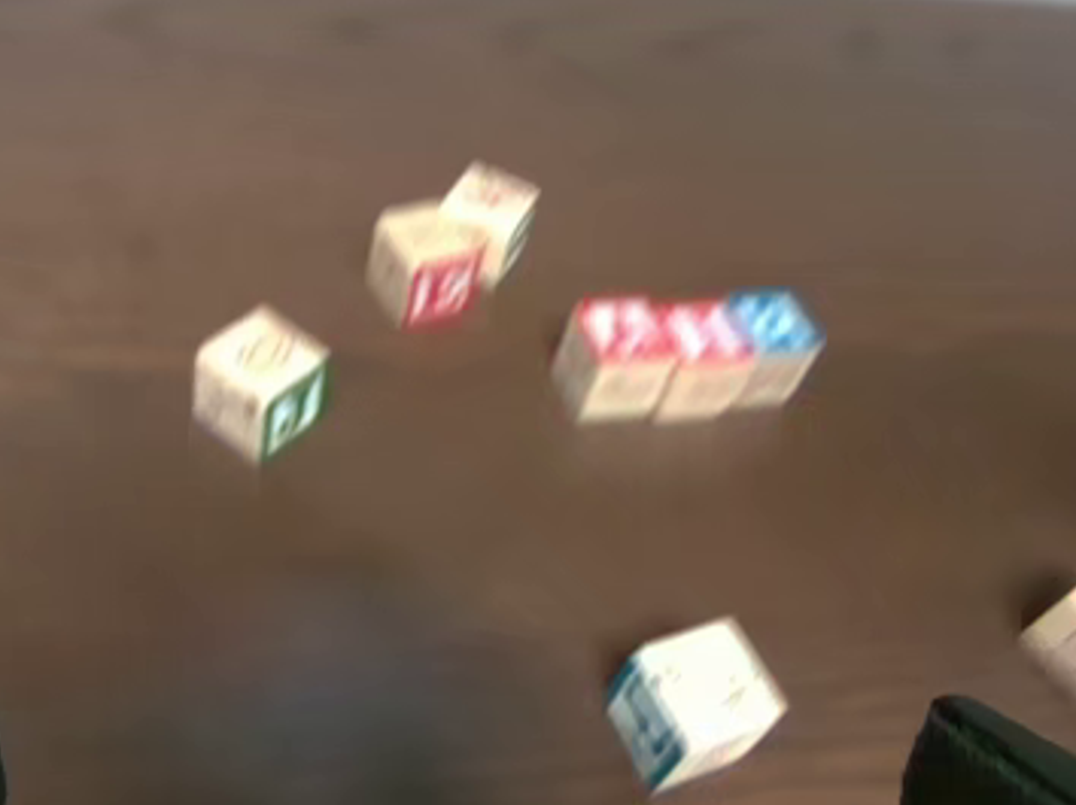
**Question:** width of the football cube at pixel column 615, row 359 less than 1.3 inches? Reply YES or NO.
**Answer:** NO.

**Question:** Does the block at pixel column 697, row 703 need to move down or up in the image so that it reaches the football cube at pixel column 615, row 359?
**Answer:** Up.

